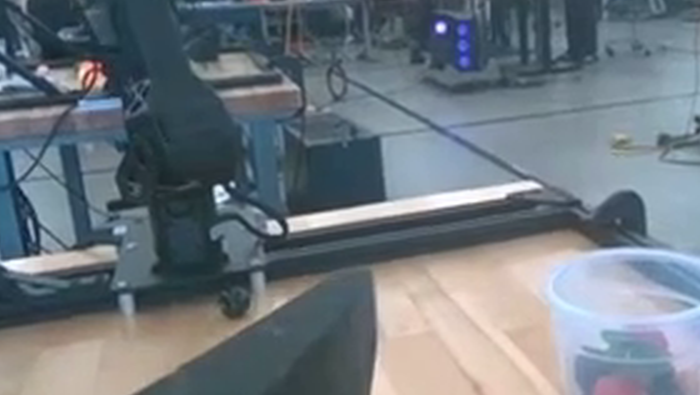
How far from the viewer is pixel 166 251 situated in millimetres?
735

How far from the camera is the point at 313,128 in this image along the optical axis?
2679 millimetres

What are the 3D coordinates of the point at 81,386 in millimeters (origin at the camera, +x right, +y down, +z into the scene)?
(-179, 129, 601)

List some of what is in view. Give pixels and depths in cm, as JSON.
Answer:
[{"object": "cup", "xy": [641, 343], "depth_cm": 39.9}]

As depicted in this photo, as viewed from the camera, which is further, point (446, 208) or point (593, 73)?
point (593, 73)

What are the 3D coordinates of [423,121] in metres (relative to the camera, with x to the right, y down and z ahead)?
(0.432, -0.438, 4.678)

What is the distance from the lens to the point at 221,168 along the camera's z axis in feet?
2.381

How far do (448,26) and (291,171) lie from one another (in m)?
3.082

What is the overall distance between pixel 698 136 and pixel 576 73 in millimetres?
1546

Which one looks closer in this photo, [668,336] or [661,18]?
[668,336]

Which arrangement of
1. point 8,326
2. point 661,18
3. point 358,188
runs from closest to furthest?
point 8,326
point 358,188
point 661,18

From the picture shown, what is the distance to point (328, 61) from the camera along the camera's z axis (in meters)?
5.330

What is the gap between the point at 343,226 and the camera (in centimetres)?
82.4

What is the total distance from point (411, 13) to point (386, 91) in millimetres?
534

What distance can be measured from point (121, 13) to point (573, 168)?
3357 mm

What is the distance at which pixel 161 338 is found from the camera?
65.8 cm

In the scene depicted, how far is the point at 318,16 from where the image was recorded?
17.162 ft

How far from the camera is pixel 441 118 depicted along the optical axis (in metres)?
4.691
